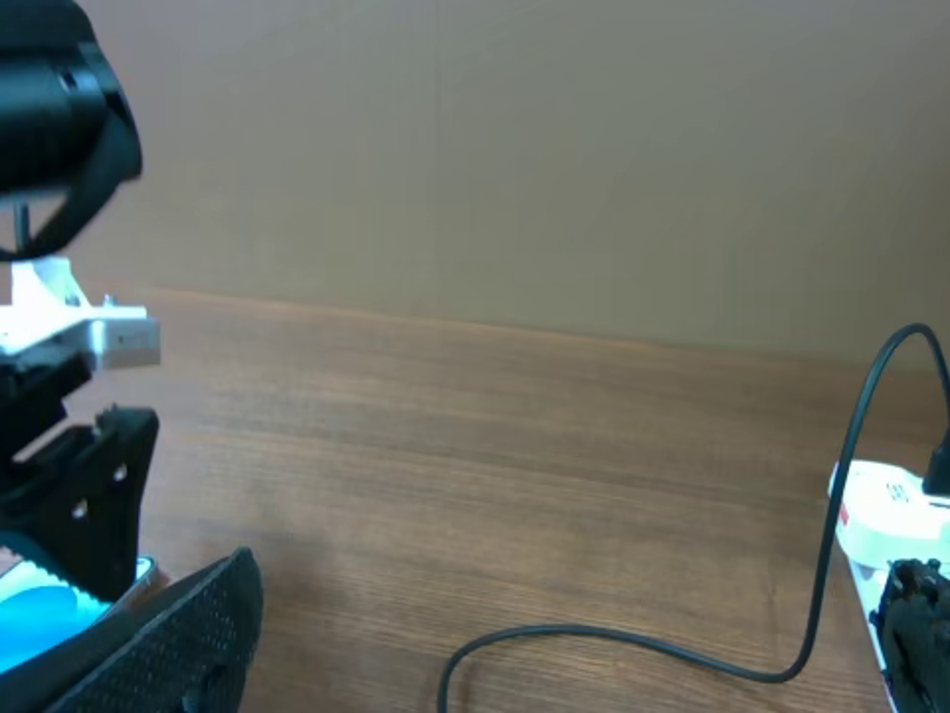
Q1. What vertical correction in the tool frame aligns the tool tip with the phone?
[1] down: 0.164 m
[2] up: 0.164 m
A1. 1

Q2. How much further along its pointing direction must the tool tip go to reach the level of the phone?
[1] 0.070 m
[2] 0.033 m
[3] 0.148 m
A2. 3

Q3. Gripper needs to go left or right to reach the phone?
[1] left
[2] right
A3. 1

